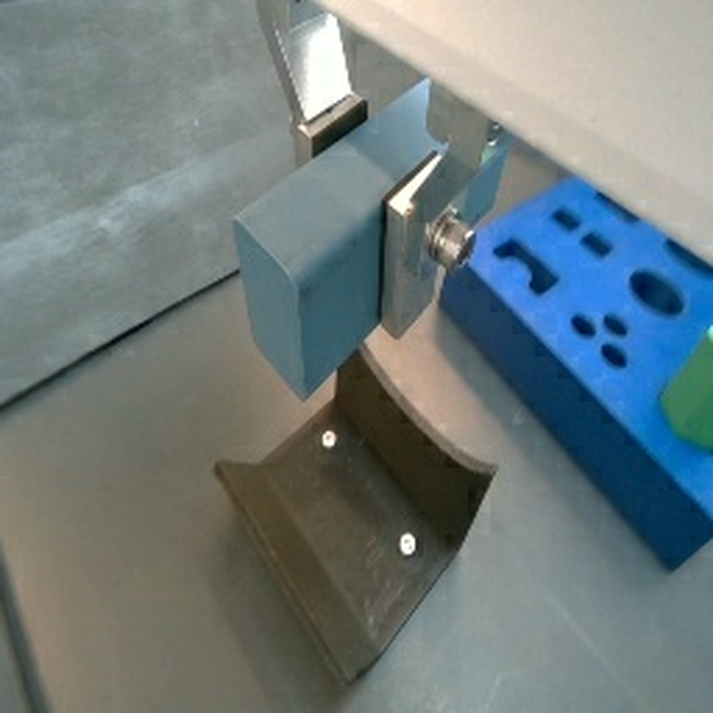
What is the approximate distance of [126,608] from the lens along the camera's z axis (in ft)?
0.82

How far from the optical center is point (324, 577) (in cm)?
25.5

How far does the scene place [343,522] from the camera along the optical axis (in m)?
0.28

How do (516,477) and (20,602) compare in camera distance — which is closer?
(20,602)

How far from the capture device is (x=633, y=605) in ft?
0.89

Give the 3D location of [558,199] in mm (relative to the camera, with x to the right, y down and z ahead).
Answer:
(201, -113, 414)

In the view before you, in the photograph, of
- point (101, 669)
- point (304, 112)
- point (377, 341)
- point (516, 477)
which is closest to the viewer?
point (304, 112)

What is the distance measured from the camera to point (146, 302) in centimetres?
35.7

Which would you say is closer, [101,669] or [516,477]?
[101,669]

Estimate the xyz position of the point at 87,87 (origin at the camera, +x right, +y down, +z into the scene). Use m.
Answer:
(-0.208, -0.161, 0.343)

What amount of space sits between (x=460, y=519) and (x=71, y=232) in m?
0.33

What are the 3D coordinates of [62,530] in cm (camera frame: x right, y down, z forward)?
(-17.9, 8.2, 27.0)

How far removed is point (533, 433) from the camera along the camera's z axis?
0.33m

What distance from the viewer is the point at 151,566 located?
0.861 feet

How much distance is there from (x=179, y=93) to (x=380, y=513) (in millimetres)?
317

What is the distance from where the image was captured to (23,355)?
314 mm

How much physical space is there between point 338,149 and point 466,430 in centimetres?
23.0

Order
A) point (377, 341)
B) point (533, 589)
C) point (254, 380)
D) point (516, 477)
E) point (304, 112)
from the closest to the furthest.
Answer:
point (304, 112) < point (533, 589) < point (516, 477) < point (254, 380) < point (377, 341)

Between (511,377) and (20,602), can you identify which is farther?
(511,377)

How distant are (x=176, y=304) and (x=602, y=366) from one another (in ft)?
1.11

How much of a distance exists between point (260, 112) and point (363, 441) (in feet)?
0.86

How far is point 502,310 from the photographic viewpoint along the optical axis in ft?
1.11

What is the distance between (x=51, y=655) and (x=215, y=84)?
0.35m
